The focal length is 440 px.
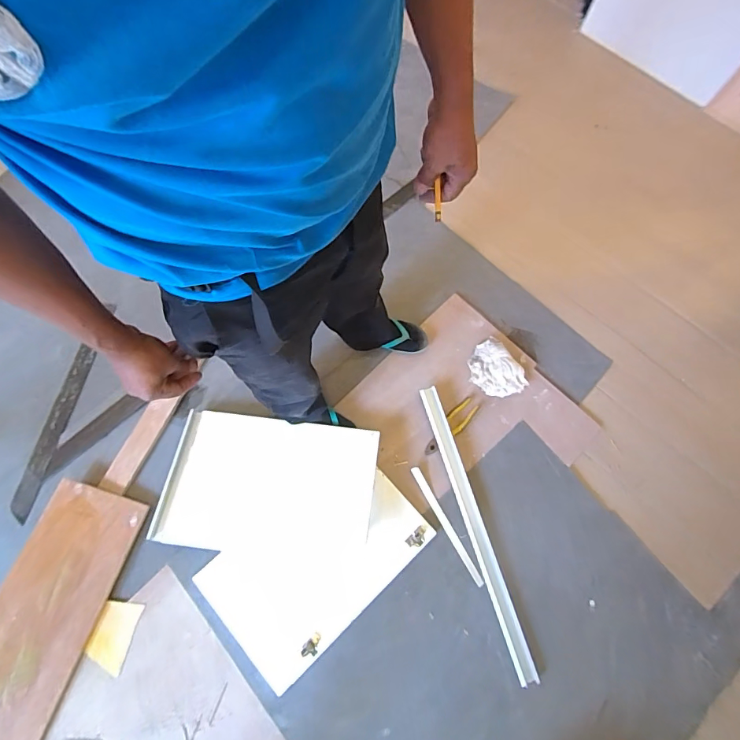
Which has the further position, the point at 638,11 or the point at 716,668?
the point at 638,11

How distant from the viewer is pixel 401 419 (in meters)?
1.244

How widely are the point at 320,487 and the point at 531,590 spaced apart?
0.605 m

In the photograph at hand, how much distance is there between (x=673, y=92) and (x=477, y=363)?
1.339 metres

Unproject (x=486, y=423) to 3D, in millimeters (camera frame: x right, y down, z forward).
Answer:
(340, 157, 1275)

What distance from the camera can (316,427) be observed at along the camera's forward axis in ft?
3.900

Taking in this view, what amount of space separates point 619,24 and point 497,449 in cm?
164.2

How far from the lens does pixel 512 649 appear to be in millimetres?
1084

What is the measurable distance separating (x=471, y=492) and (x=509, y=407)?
281 mm

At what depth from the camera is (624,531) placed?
1.187 meters

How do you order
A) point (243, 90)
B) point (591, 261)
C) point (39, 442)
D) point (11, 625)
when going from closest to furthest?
point (243, 90) < point (11, 625) < point (39, 442) < point (591, 261)

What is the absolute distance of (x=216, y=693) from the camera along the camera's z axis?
3.413 ft

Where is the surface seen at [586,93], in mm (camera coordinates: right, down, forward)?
(895, -1146, 1815)

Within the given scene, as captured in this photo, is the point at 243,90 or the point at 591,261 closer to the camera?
the point at 243,90

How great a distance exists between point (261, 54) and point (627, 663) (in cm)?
142.0

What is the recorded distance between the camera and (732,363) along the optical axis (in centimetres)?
138.5

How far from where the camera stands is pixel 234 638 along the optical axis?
105.5cm

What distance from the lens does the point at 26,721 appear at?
0.983m

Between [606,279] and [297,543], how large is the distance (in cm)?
130.6

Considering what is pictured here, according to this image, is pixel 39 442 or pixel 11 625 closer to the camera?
pixel 11 625

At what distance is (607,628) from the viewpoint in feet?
3.660

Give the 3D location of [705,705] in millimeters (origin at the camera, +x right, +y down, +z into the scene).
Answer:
(807, 807, 1053)

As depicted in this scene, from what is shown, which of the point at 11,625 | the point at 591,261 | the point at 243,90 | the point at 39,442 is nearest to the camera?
the point at 243,90
